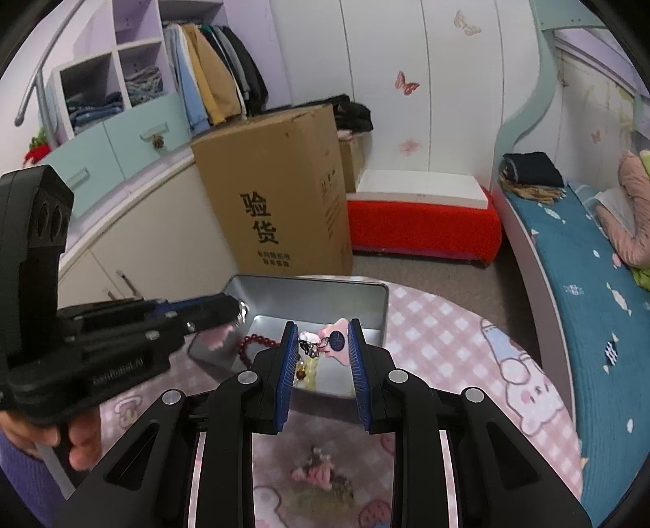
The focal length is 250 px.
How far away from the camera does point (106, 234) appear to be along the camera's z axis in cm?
51.9

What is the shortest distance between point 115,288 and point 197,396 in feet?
2.466

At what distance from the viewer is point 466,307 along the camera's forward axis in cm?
102.2

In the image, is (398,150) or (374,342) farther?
(398,150)

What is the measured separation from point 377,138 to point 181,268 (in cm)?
114.9

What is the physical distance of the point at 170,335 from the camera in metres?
0.099

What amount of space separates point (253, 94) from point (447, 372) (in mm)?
1340

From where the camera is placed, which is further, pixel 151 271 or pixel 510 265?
pixel 510 265

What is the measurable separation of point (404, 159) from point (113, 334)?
4.740 feet

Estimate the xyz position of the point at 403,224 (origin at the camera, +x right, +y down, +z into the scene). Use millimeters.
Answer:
(388, -216, 1122)

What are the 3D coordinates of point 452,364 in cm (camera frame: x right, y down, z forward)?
(11.9, 8.5, 19.4)

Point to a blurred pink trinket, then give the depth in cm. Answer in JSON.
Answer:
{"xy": [319, 473], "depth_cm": 13.9}

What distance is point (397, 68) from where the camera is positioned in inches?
35.34

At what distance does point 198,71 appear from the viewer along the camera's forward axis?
676 mm

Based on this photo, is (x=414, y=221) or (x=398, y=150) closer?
(x=414, y=221)

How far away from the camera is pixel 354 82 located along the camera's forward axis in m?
1.017

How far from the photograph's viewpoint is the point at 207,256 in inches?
37.21

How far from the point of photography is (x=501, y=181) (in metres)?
0.980
